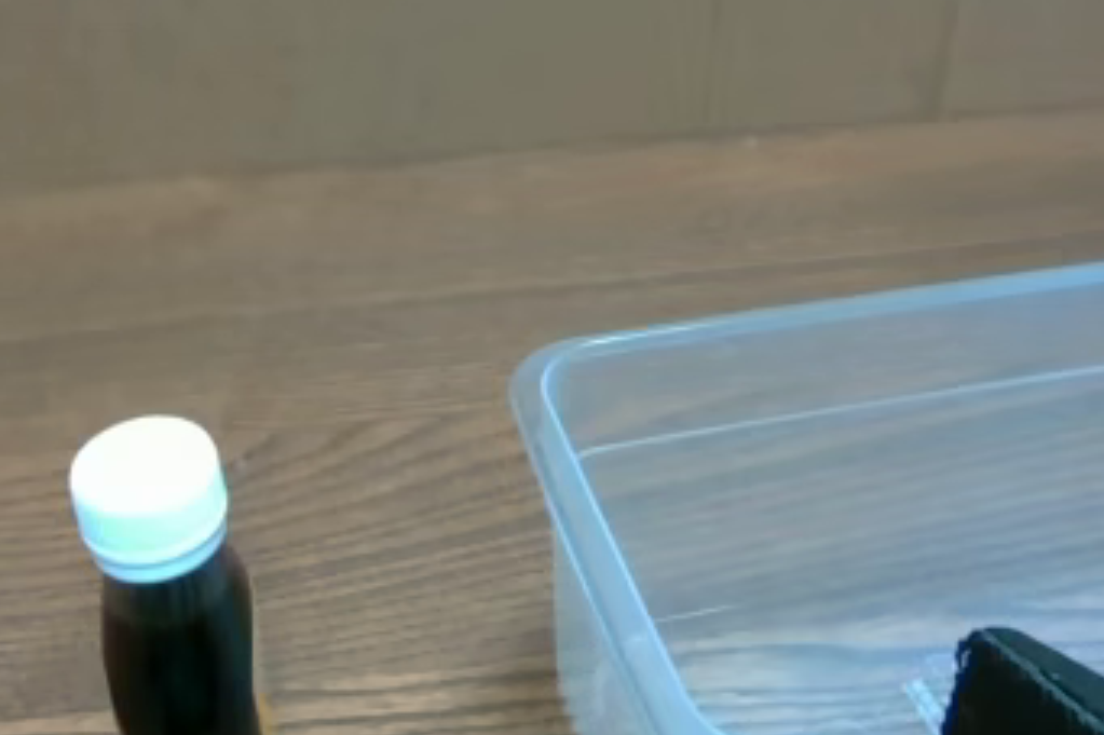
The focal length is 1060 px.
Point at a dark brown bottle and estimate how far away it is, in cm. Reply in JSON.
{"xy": [150, 480], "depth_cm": 20.8}
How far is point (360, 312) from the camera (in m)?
0.477
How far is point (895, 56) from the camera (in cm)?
62.7
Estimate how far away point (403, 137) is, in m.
0.620
